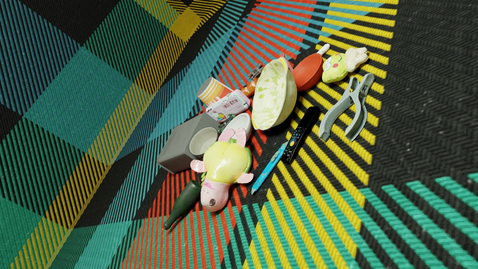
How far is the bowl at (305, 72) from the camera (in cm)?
92.9
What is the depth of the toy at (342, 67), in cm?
81.1
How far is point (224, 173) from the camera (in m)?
0.880
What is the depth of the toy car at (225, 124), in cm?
117.4
